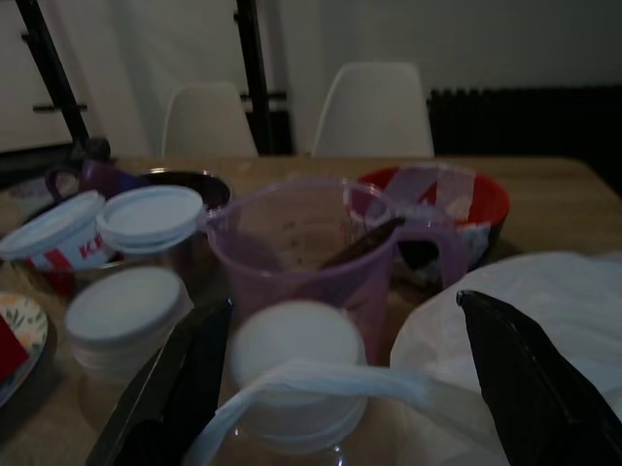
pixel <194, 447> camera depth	7.9 centimeters
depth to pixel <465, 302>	10.6 centimeters
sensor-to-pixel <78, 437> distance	27.0 centimeters
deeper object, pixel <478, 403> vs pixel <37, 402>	pixel <37, 402>
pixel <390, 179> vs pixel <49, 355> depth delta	10.0 centimeters
